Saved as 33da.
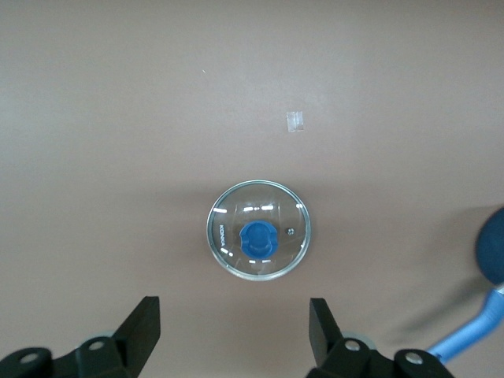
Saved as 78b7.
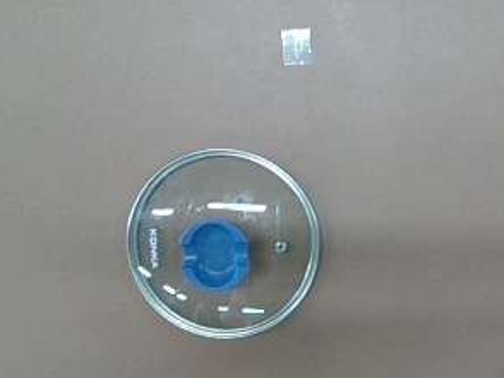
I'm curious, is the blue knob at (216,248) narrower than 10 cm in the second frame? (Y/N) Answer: Y.
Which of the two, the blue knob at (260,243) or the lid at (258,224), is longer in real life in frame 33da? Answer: lid
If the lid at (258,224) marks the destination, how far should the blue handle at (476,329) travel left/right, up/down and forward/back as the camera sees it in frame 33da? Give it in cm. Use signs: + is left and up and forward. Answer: [31.2, 14.7, 2.0]
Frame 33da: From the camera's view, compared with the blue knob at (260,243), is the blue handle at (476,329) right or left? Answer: right
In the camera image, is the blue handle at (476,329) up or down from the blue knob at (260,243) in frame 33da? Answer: down
